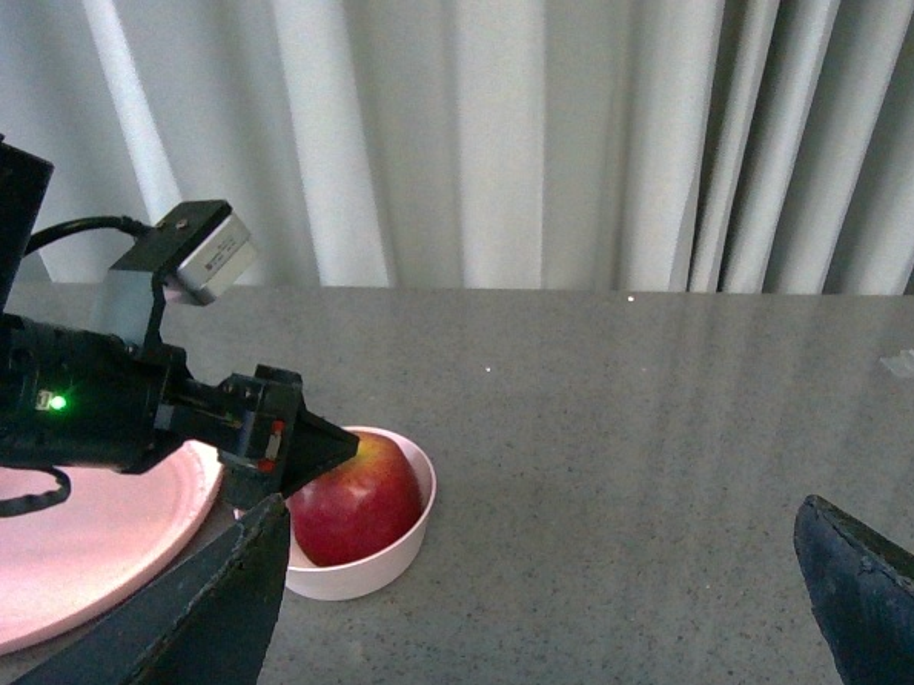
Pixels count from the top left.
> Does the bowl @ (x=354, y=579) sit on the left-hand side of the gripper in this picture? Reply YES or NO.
YES.
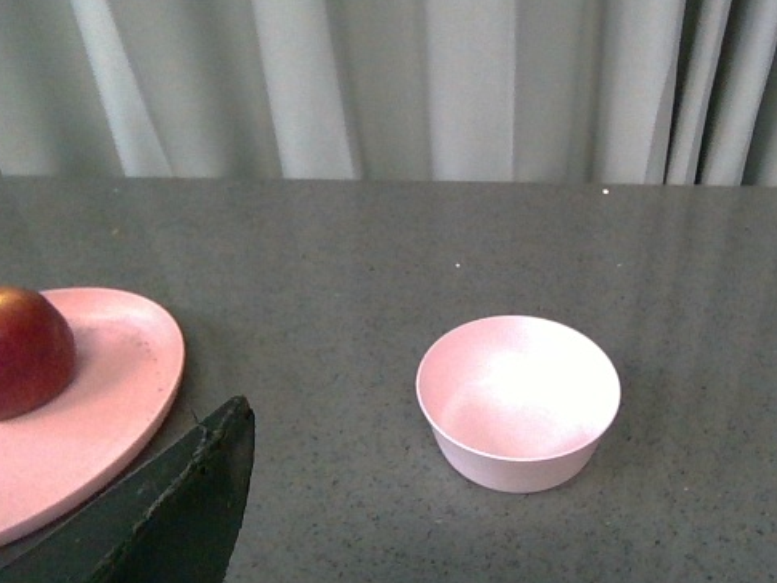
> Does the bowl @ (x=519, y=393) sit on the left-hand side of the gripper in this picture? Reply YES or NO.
NO.
